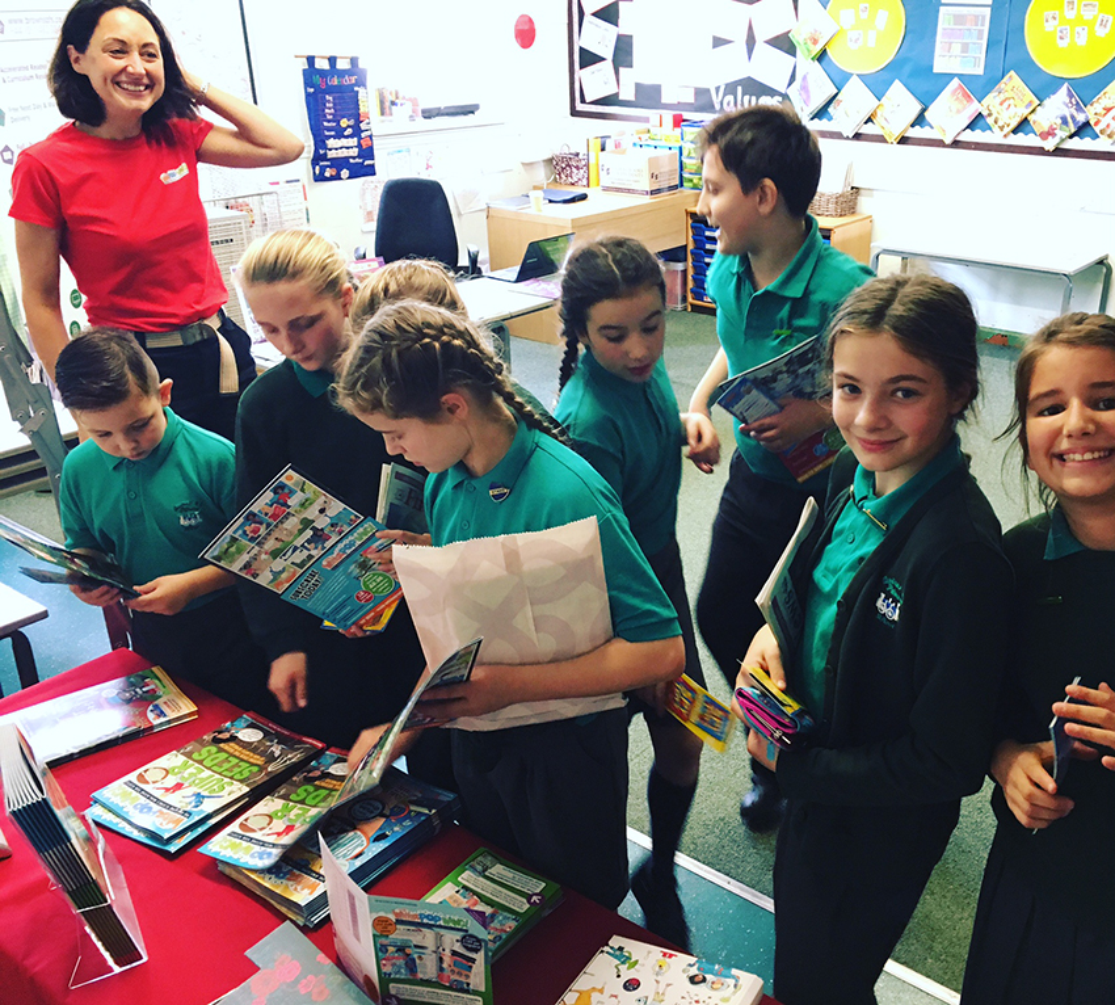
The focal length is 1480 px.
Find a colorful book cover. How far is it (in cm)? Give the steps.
Pixel: (206, 776)
Edge pixels: (114, 812), (308, 739)
Apparent size = √((308 - 114)² + (812 - 739)²) = 207 px
Actual size ≈ 28.6 cm
Depth = focal length × actual size / apparent size = 1480 × 28.6 / 207 = 204.5 cm
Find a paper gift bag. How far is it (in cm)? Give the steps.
Pixel: (512, 606)
Edge pixels: (396, 572), (609, 635)
Apparent size = √((609 - 396)² + (635 - 572)²) = 222 px
Actual size ≈ 27.2 cm
Depth = focal length × actual size / apparent size = 1480 × 27.2 / 222 = 181.3 cm
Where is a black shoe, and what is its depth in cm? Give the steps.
Pixel: (660, 904)
Edge pixels: (640, 866), (686, 951)
Apparent size = √((686 - 640)² + (951 - 866)²) = 97 px
Actual size ≈ 16.5 cm
Depth = focal length × actual size / apparent size = 1480 × 16.5 / 97 = 251.8 cm
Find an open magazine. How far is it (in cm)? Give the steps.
Pixel: (311, 554)
Edge pixels: (240, 512), (398, 601)
Apparent size = √((398 - 240)² + (601 - 512)²) = 181 px
Actual size ≈ 24.9 cm
Depth = focal length × actual size / apparent size = 1480 × 24.9 / 181 = 203.6 cm
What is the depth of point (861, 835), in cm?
189.5
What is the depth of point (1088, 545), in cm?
170.5
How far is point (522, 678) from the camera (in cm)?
183.7
